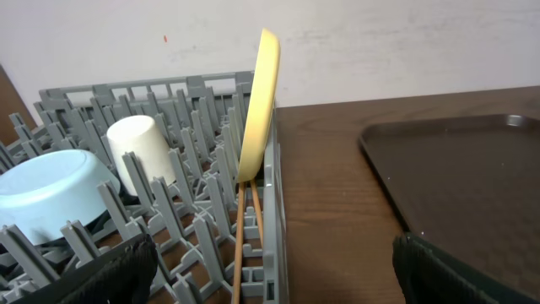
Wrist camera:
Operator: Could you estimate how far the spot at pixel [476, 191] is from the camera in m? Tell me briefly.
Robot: The spot at pixel [476, 191] is at a depth of 0.335 metres.
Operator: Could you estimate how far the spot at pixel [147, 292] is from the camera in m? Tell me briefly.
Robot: The spot at pixel [147, 292] is at a depth of 0.091 metres.
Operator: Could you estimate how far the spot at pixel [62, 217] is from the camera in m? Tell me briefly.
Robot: The spot at pixel [62, 217] is at a depth of 0.258 metres.
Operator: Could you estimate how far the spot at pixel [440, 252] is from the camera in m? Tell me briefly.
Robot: The spot at pixel [440, 252] is at a depth of 0.075 metres.
